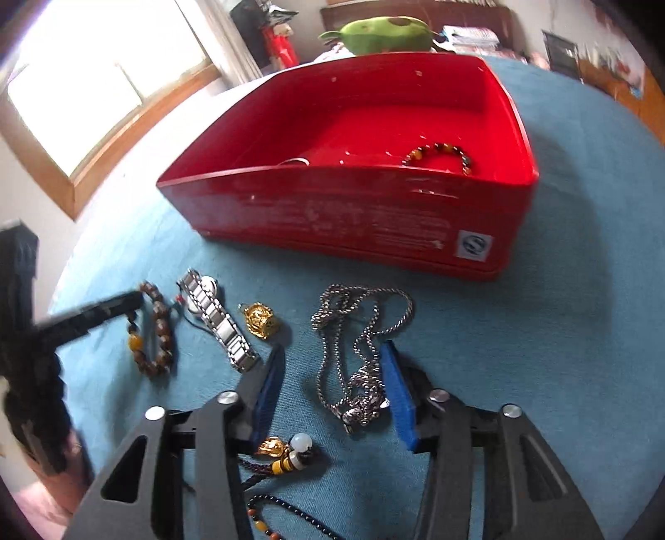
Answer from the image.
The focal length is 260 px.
distance from the surface at [247, 462] to the gold pendant at [260, 320] is roughly 8.5cm
Between the surface at [136, 201] and the silver watch at [218, 318], the lens is nearest to the silver watch at [218, 318].
For the red tin box at [358, 216] versus the gold pendant at [260, 320], closer to the camera is the red tin box.
The depth gap between the white bead at [301, 442] and the farther surface at [171, 380] is 4.4cm.
The front-to-back separation from the surface at [419, 416] back to the surface at [247, 462] is 4.1cm.
The extra depth of the surface at [191, 106] over the surface at [498, 114] is 109.5cm.
The camera's distance to the surface at [517, 301] comes out to 11.1cm.
